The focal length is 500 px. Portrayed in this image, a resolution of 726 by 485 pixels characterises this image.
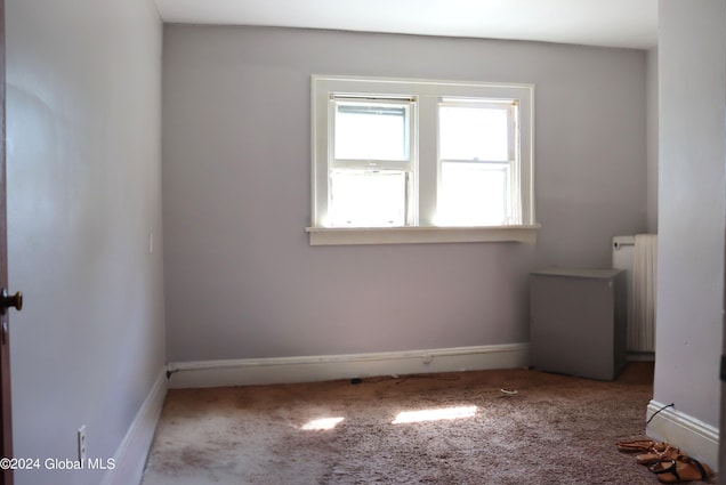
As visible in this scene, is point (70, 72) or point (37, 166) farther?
point (70, 72)

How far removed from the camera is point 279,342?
11.1 feet

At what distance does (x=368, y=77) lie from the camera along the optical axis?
3.43 m

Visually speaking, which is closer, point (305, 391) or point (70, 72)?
point (70, 72)

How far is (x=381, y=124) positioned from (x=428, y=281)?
117cm

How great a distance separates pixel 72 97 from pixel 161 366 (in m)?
2.01

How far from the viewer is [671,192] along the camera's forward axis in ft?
7.68

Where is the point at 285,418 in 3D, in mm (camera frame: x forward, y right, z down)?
(2747, -427, 974)

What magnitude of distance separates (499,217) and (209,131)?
7.07 feet

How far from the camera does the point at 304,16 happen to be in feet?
10.3

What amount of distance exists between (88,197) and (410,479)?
5.39 feet

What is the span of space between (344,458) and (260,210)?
173cm

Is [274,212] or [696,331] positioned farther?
[274,212]

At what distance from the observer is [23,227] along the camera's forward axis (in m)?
1.17

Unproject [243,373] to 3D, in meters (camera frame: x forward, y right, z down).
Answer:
(3.33, -0.80, 0.88)

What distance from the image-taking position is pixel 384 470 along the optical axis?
215 cm

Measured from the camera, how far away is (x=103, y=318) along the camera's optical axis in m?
1.81

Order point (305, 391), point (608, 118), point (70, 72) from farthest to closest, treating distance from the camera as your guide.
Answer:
point (608, 118)
point (305, 391)
point (70, 72)

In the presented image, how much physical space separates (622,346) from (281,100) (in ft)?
9.65

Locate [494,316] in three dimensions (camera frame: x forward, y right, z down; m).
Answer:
(3.67, 0.98, 0.55)

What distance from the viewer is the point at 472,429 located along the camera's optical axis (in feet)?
8.46

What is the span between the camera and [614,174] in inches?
150

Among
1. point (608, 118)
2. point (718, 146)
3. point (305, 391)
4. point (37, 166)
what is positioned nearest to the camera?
point (37, 166)
